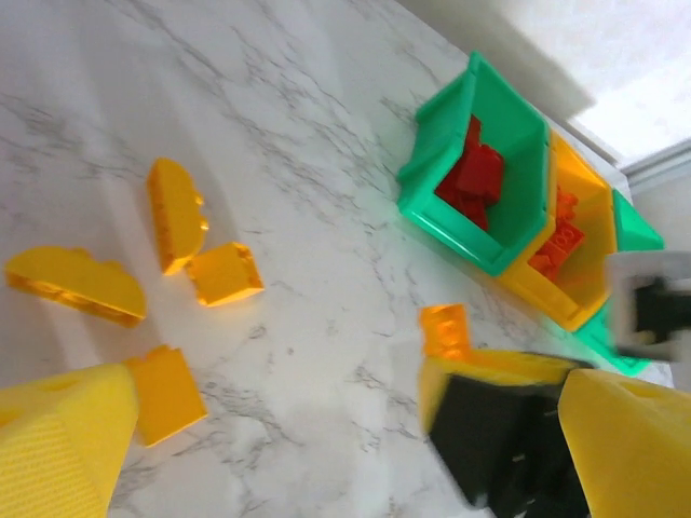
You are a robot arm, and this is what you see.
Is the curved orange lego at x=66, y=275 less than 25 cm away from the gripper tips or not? Yes
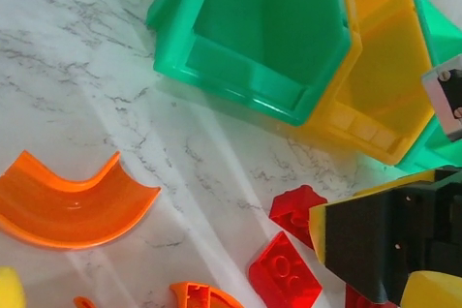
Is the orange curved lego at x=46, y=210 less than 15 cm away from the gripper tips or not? Yes
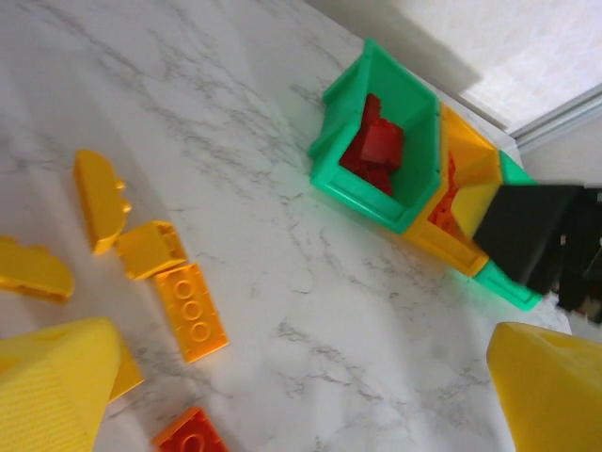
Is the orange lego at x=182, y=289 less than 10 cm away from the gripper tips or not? No
